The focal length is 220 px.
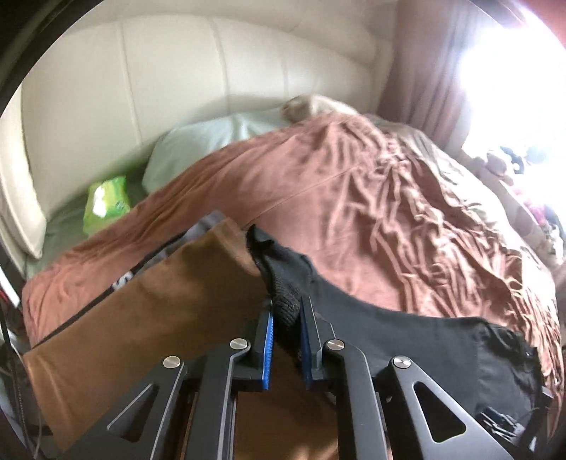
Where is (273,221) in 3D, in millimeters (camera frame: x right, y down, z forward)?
(-14, -31, 284)

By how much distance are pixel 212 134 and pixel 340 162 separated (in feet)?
0.784

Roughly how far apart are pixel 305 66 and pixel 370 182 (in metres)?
0.473

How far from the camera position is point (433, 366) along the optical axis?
235 millimetres

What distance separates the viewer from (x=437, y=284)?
0.370 m

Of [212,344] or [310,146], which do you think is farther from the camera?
[310,146]

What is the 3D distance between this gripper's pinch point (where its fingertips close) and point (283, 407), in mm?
99

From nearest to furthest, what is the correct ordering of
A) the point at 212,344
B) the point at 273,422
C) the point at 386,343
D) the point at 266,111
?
the point at 273,422, the point at 212,344, the point at 386,343, the point at 266,111

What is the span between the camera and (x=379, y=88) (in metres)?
0.961

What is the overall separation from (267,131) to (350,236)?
0.806ft

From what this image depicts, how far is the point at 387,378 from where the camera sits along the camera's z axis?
2.41 inches

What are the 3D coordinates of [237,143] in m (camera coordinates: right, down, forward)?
(-0.078, -0.168, 0.327)

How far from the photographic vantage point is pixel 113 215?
10.17 inches

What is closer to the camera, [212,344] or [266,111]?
[212,344]

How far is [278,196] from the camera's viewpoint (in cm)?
29.3

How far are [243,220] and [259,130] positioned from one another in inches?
8.00

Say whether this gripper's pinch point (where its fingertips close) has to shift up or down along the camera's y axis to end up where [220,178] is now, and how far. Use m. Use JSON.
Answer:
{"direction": "up", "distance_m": 0.130}

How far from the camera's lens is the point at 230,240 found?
0.217 metres

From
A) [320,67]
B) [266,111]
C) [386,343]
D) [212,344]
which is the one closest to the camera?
[212,344]

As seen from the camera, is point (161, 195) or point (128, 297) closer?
point (128, 297)

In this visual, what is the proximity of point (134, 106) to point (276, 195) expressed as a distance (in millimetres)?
324

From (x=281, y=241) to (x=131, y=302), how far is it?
19.9 cm

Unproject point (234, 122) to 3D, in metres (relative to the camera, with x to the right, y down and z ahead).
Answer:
(-0.098, -0.242, 0.374)

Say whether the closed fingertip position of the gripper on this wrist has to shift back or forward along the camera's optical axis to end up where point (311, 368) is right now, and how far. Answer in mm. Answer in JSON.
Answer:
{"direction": "back", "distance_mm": 62}

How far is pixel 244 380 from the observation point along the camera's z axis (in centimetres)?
6.4

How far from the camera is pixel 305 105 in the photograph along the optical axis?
410 mm

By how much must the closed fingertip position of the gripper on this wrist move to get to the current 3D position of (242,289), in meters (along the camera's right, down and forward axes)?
(-0.038, 0.005, 0.062)
